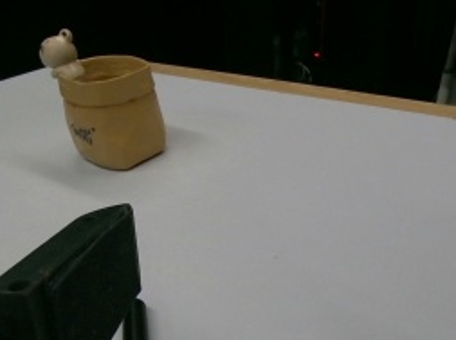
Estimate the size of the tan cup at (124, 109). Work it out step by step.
True span ≈ 7.7 cm
Edges: (67, 123), (158, 101)
Apparent span = √((158 - 67)² + (123 - 101)²) = 94 px
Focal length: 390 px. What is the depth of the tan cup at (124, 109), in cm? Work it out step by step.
Depth = focal length · true span / apparent span = 390 · 7.7 / 94 = 31.9 cm
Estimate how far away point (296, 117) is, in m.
0.41
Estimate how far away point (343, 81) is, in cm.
188.6
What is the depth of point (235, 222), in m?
0.27
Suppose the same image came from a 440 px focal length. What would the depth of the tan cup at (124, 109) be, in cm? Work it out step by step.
Depth = focal length · true span / apparent span = 440 · 7.7 / 94 = 36.0 cm
